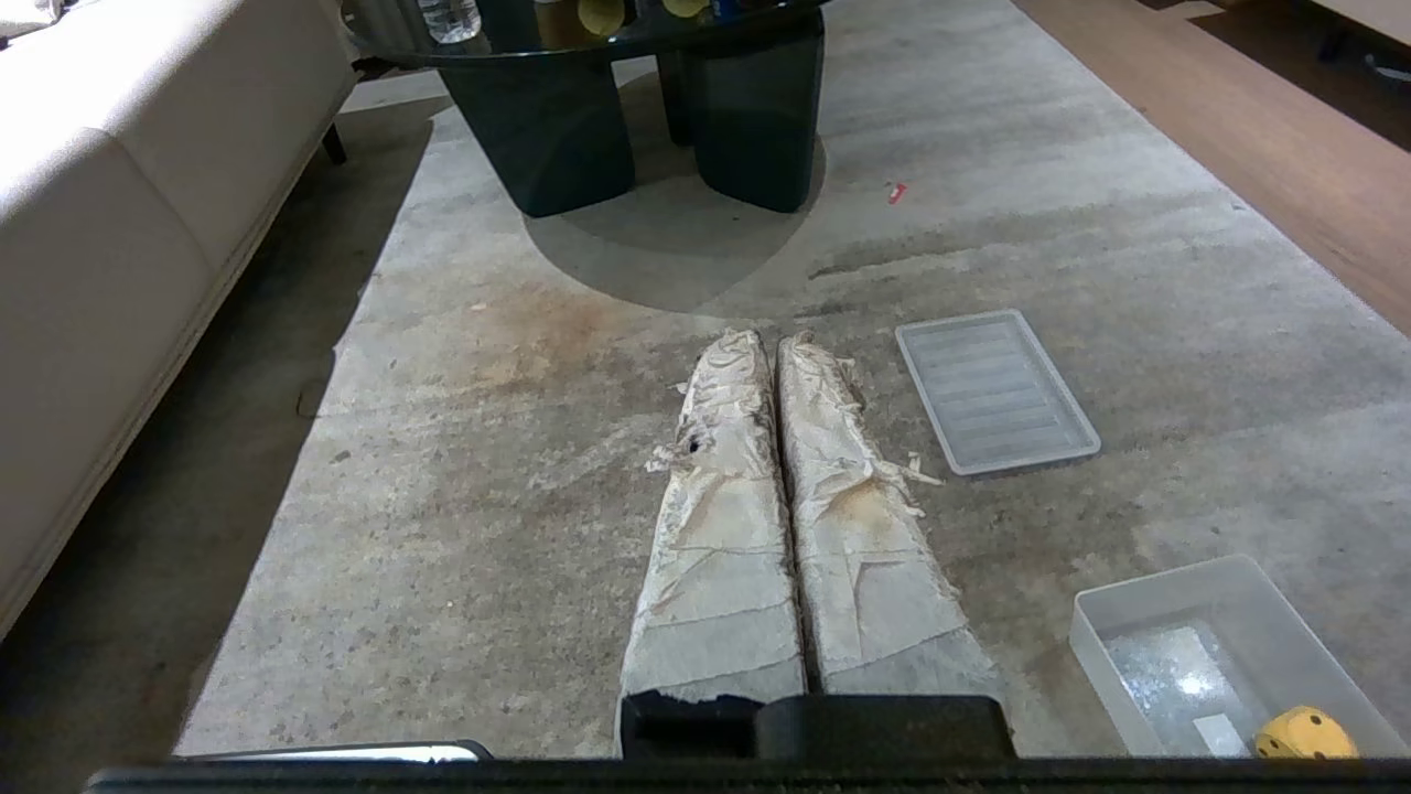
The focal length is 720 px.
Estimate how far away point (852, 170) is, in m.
1.387
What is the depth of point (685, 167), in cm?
147.2
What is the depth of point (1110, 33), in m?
1.654
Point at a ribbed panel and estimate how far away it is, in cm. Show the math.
Pixel: (997, 392)
Opposite edges: (929, 418), (1054, 366)
Size in pixels = √((1054 − 929)² + (418 − 366)²) = 135 px
Actual size ≈ 18.9 cm
Depth = focal length × actual size ÷ size in pixels = 720 × 18.9 ÷ 135 = 100.8 cm
